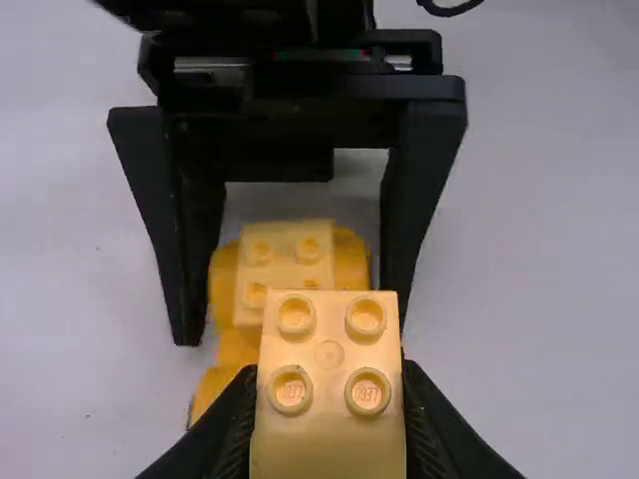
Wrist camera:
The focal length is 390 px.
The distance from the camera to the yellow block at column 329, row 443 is 7.7 cm.
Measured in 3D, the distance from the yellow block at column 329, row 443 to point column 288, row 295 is 3.2 cm.
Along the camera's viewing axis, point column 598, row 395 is 13.9 cm out.
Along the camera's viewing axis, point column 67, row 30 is 29.2 cm out.
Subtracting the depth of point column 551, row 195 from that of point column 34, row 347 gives -3.3 cm.
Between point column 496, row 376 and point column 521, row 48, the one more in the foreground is point column 496, row 376.
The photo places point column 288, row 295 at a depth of 9.1 cm.
